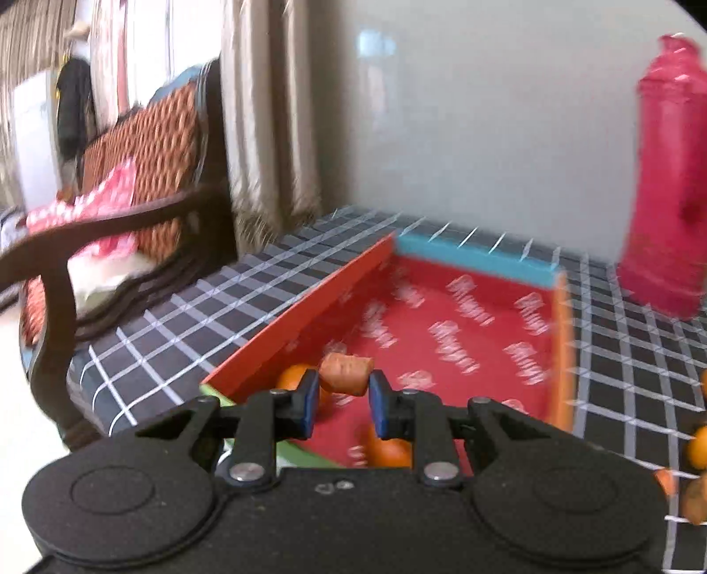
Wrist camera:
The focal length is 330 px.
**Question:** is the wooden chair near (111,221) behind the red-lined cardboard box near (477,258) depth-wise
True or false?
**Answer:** True.

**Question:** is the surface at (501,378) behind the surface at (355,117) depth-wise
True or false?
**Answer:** False.

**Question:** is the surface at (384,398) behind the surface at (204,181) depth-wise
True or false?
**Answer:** False.

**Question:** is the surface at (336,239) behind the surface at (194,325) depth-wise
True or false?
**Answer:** True.

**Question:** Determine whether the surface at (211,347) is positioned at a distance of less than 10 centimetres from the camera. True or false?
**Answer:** False.

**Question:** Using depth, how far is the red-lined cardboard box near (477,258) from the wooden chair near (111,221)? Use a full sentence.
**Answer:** The direct distance between the red-lined cardboard box near (477,258) and the wooden chair near (111,221) works out to 56.6 centimetres.

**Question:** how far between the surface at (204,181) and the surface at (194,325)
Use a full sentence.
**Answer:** Taking depth into account, the surface at (204,181) and the surface at (194,325) are 48.2 centimetres apart.

